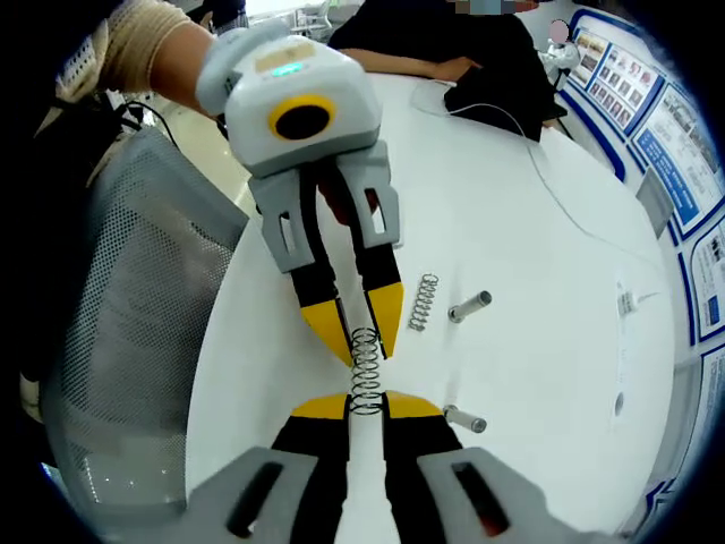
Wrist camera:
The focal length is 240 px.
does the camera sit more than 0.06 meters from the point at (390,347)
yes

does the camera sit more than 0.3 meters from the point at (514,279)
no

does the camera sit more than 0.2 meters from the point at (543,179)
yes

